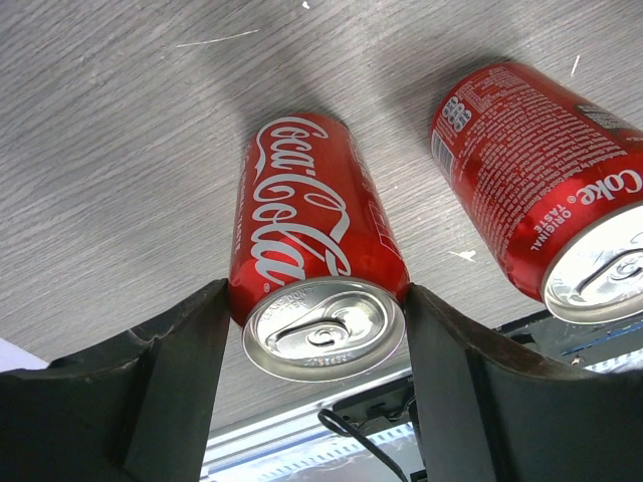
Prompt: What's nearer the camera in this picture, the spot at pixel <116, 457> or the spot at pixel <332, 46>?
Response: spot at pixel <116, 457>

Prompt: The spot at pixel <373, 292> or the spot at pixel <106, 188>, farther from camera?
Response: spot at pixel <106, 188>

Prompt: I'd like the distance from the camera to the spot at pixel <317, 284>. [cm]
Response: 11.3

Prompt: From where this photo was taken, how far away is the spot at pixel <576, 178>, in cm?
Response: 11.7

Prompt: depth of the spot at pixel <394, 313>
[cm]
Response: 12.8

